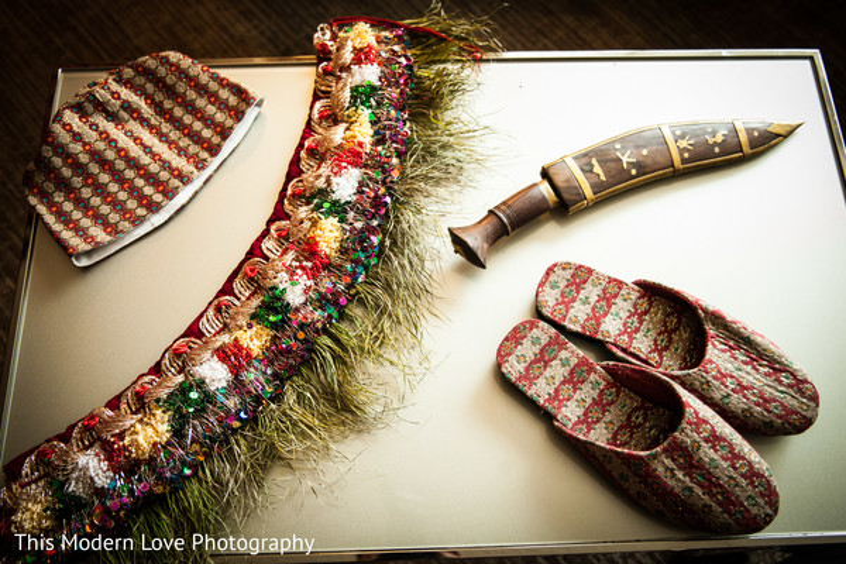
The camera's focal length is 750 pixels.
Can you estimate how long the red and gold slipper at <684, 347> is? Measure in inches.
It measures roughly 10.2in.

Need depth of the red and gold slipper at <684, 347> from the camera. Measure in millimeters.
Roughly 646mm.

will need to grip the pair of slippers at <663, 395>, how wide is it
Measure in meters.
Approximately 0.163m.

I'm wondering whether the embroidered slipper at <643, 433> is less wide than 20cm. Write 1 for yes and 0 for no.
1

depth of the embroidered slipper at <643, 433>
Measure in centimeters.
62.6cm, roughly.

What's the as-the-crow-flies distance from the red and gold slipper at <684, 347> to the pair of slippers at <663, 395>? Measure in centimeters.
Roughly 5.4cm.

